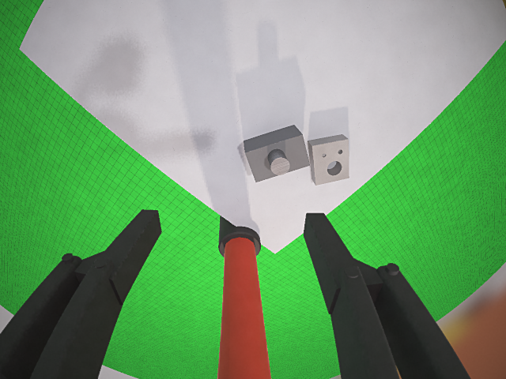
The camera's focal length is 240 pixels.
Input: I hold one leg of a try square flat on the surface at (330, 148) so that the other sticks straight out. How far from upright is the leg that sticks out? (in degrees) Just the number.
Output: 0
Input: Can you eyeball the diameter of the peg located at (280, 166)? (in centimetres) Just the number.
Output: 3
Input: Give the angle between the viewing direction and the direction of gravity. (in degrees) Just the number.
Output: 31
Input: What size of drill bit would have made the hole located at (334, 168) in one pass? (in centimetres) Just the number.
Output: 3
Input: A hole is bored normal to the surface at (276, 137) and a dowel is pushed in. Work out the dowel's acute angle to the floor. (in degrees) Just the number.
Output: 0
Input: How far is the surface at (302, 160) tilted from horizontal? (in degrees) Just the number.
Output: 0
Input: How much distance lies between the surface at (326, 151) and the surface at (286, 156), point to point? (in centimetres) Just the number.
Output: 8
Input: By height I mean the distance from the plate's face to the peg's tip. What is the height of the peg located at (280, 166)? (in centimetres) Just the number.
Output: 3
